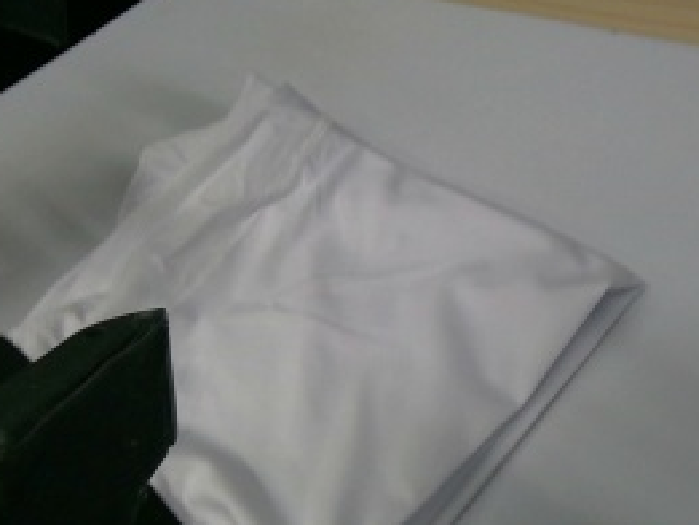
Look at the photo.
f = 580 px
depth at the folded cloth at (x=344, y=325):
22.1 centimeters
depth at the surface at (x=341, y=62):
35.6 centimeters
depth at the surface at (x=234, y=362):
22.7 centimeters
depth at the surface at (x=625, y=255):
20.1 centimeters
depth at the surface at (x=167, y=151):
31.5 centimeters
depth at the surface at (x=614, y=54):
28.2 centimeters
